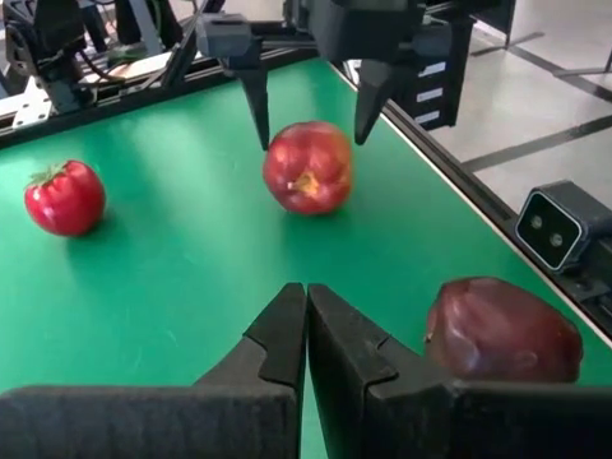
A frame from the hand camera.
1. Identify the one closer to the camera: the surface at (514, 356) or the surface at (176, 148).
the surface at (514, 356)
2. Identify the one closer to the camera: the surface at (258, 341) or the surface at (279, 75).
the surface at (258, 341)
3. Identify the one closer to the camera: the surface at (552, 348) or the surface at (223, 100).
the surface at (552, 348)
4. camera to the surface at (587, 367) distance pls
0.255 m
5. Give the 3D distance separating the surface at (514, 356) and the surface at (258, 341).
0.185 m
